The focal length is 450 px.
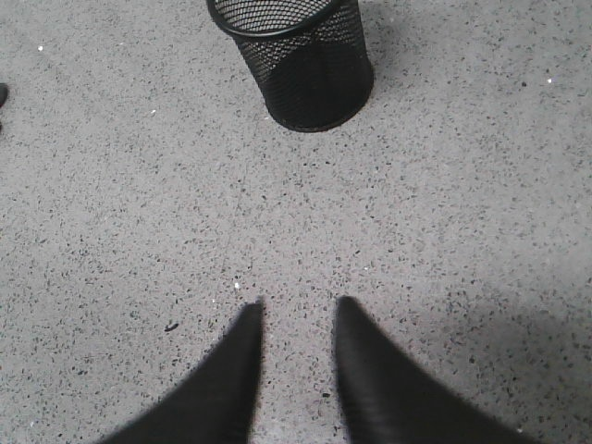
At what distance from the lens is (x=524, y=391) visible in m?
0.224

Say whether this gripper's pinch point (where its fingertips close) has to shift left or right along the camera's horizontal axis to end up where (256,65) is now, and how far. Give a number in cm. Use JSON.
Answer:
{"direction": "left", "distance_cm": 2.7}

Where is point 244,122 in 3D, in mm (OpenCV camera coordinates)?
(-42, -68, 343)

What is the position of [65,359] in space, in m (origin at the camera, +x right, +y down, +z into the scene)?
(-0.153, 0.096, 0.299)

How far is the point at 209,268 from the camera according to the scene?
0.298 metres

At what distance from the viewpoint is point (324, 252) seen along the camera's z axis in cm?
28.2

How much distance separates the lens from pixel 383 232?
0.911ft

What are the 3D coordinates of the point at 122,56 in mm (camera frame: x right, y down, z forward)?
(-160, -140, 412)

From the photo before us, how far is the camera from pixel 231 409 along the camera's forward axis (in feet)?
0.263

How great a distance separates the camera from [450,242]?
0.264 metres

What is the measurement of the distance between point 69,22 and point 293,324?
1.274ft

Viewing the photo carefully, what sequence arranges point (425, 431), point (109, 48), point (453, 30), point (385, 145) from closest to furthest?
point (425, 431)
point (385, 145)
point (453, 30)
point (109, 48)

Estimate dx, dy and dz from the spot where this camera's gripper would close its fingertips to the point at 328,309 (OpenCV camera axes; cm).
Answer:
(1.7, 2.5, 14.9)

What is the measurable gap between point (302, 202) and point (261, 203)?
30 millimetres

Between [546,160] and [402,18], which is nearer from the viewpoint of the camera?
[546,160]

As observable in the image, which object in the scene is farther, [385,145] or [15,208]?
[15,208]

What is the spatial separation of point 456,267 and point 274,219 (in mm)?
118

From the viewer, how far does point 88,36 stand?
438 mm

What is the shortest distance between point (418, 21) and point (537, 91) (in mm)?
103

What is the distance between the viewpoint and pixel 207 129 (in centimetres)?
35.0

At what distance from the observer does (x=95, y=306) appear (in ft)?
1.014

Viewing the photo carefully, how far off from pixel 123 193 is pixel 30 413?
0.157 meters

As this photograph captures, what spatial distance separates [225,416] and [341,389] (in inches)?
1.23

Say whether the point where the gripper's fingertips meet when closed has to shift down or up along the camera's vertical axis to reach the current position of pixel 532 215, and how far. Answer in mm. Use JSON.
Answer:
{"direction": "up", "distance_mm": 30}

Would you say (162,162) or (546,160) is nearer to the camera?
(546,160)

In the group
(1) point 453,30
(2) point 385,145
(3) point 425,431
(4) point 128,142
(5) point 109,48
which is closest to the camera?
(3) point 425,431

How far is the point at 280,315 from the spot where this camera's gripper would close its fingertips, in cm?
15.9
